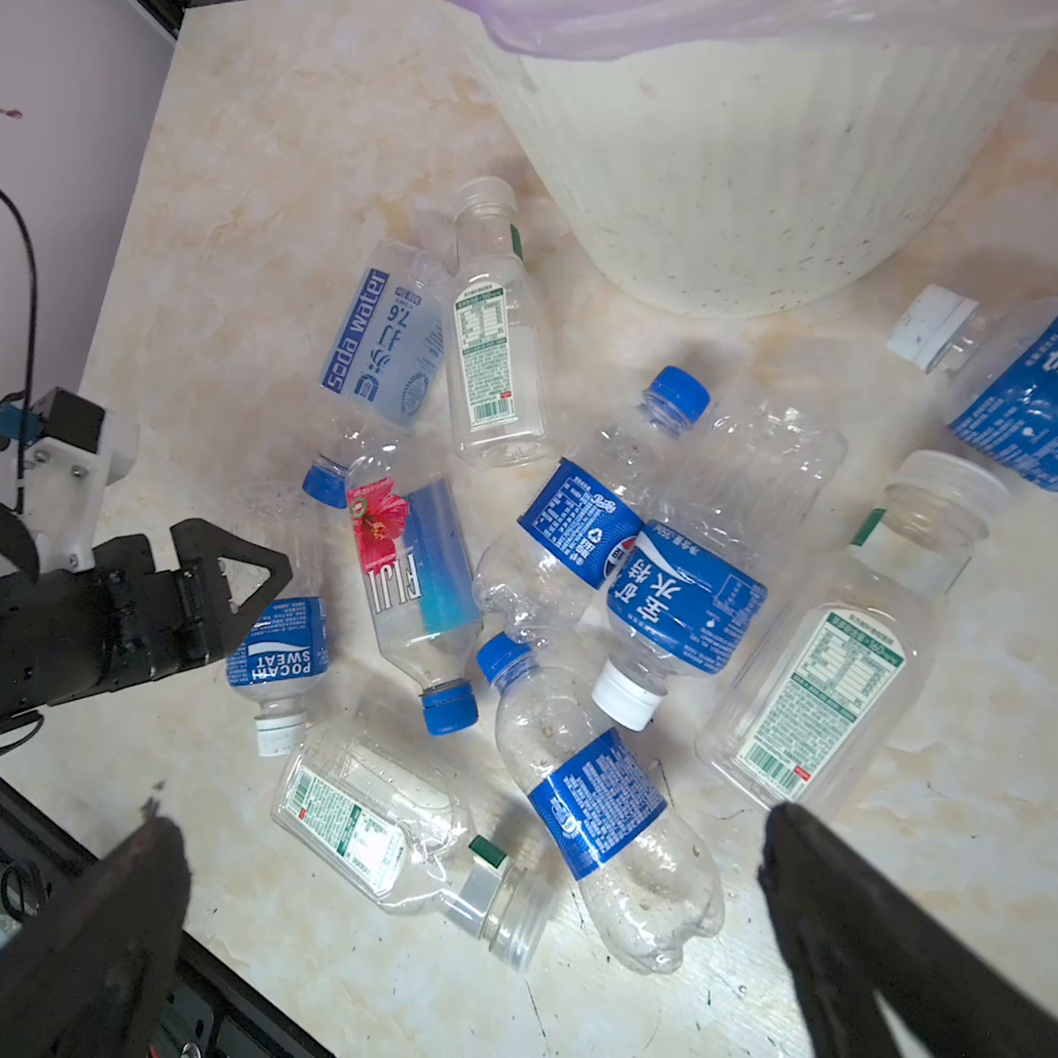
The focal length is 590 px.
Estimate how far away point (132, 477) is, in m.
0.52
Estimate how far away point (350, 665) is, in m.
0.41
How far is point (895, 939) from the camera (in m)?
0.07
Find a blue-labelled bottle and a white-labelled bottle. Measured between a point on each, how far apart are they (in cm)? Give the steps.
Blue-labelled bottle: pixel (688, 592), depth ~ 26.7 cm
White-labelled bottle: pixel (823, 692), depth ~ 24.3 cm
Gap across the image ~ 5.9 cm
Depth gap = 26.7 - 24.3 = 2.4 cm
Straight-line distance = sqrt(gap across the image**2 + depth gap**2) = sqrt(5.9**2 + 2.4**2) = 6.4 cm
